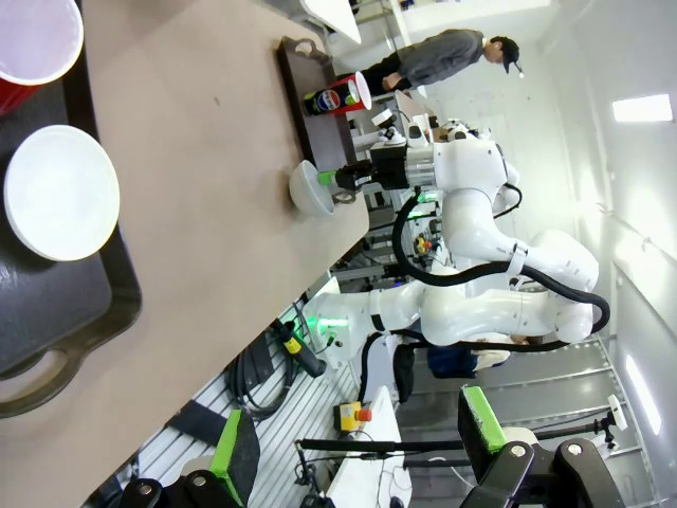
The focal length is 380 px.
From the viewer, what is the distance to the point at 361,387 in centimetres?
118.0

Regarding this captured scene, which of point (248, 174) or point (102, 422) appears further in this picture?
point (248, 174)

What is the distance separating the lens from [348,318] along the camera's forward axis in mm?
992

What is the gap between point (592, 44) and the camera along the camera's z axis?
108.43 inches

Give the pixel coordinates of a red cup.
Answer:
(365,98)

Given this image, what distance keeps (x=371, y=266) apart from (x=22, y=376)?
2.548 m

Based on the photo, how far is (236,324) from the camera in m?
0.514

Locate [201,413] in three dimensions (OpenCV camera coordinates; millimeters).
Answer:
(-231, 259, 586)

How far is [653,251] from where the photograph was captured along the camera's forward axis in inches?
101.98

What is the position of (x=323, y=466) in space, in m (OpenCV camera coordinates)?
(-0.040, 0.550, 0.924)

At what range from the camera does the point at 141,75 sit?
0.391 meters

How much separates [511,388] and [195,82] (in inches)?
162.55

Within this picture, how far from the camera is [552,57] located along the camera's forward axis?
11.850ft

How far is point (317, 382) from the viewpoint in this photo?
3.243 ft

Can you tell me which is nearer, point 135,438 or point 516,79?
point 135,438

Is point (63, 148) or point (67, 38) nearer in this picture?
point (67, 38)

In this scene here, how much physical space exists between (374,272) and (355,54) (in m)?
2.179

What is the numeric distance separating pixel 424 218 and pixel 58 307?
89.09 inches
